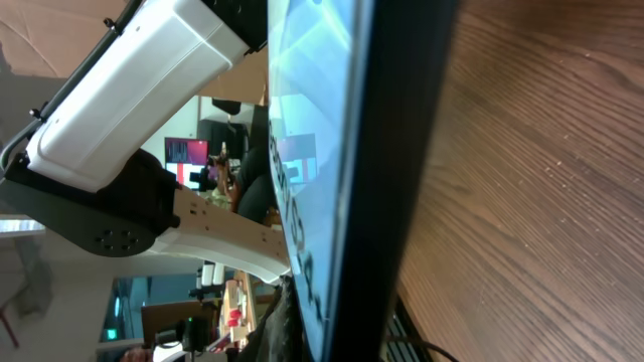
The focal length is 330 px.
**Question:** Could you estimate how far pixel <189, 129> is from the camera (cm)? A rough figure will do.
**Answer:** 332 cm or so.

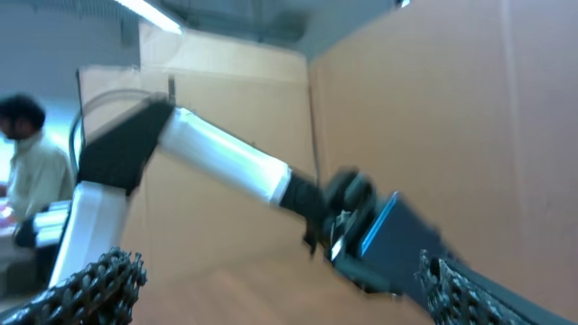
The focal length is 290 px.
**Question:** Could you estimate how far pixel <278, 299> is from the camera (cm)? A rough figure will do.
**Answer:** 79 cm or so.

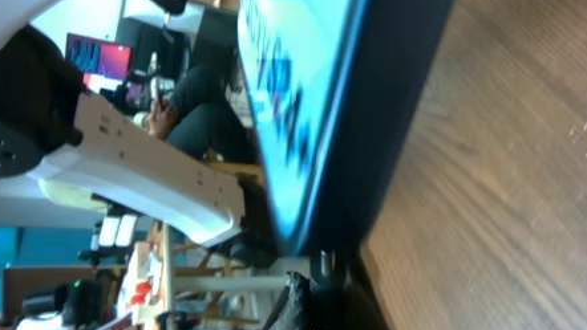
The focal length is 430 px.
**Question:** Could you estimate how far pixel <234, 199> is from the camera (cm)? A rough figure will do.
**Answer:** 44 cm or so.

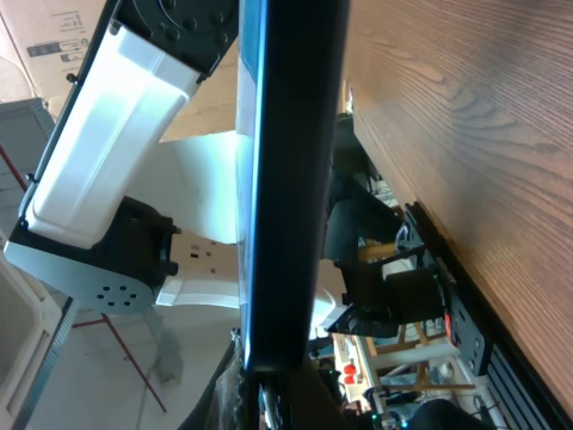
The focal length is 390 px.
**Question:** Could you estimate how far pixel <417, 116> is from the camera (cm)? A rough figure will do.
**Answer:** 52 cm or so.

